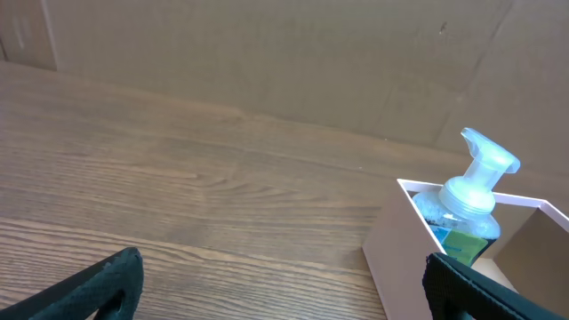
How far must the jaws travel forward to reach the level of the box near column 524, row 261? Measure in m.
0.174
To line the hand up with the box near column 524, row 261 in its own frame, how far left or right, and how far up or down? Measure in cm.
27.5 right / 17.7 down
